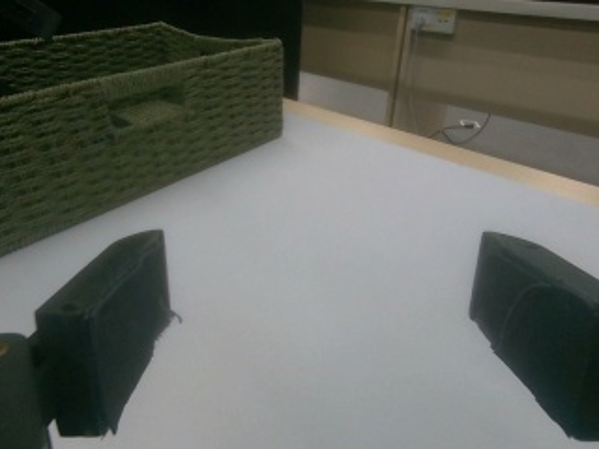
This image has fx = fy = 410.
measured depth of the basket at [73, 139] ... 35.1 centimeters
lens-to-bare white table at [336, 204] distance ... 41.6 centimeters
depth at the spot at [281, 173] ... 47.1 centimeters
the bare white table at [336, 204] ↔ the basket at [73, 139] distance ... 25.2 centimeters
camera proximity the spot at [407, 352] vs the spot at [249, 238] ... the spot at [407, 352]
